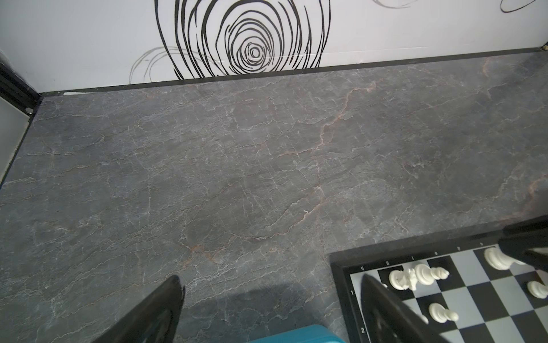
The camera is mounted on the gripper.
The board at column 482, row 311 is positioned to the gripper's right.
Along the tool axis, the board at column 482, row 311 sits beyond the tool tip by 6cm.
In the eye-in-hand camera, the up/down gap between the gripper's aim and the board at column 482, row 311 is 13cm down.
